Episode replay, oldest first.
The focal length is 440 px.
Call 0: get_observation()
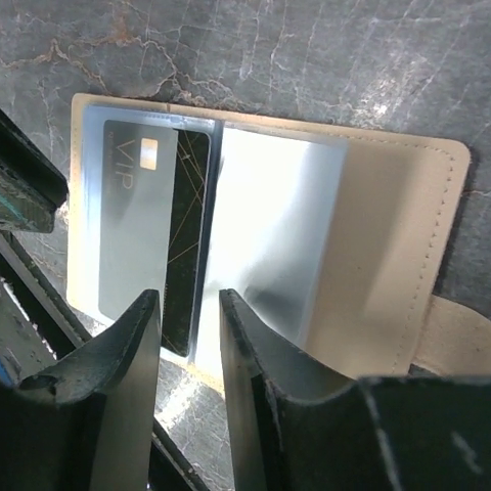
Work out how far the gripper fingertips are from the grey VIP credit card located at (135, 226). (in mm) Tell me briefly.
45 mm in a straight line.
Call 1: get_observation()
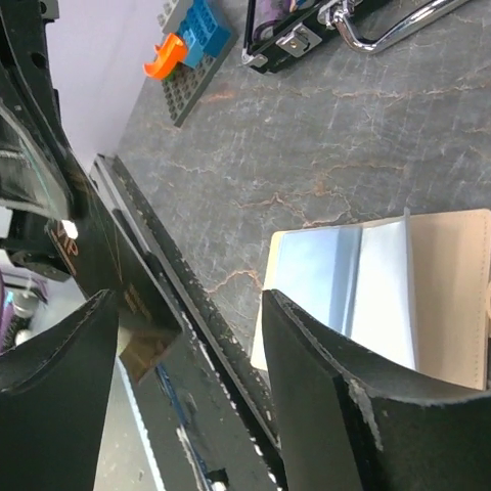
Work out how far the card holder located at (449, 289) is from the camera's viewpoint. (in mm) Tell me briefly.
Looks like 224 mm.
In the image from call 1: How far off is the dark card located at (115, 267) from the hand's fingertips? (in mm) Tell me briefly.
38 mm away.
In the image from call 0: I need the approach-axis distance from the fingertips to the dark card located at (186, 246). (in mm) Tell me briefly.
23 mm forward.
